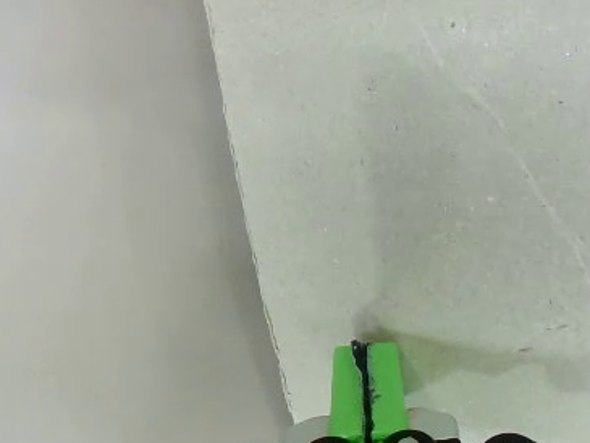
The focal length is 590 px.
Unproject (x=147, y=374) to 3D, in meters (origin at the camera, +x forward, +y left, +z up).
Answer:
(0.241, 0.064, -0.066)

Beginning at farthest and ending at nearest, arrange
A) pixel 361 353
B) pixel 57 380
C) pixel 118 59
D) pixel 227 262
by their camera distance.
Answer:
pixel 57 380
pixel 227 262
pixel 118 59
pixel 361 353

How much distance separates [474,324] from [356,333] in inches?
1.27

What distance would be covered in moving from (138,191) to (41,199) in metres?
0.043

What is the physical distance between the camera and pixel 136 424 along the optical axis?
252 mm

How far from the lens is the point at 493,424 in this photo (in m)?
0.158

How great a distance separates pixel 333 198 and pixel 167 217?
8.8cm

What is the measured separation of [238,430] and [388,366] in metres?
0.130

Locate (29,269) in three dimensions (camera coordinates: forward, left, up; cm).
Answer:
(23.0, 11.2, -2.0)

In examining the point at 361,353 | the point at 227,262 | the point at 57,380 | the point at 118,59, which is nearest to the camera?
the point at 361,353

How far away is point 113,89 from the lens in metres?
0.199

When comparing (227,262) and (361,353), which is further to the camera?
(227,262)

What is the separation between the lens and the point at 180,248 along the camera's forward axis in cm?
21.8

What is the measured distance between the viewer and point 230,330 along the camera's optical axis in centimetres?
22.8

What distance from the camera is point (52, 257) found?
22.6cm

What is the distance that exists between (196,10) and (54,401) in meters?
0.189

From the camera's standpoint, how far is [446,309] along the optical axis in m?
0.150

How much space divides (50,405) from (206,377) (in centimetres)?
8.5

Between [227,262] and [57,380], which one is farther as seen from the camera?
[57,380]

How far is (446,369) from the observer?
156 millimetres

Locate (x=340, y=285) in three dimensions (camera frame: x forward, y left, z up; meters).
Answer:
(0.154, -0.012, -0.017)

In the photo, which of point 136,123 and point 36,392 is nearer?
point 136,123

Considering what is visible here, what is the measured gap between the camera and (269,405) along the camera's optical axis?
239 mm
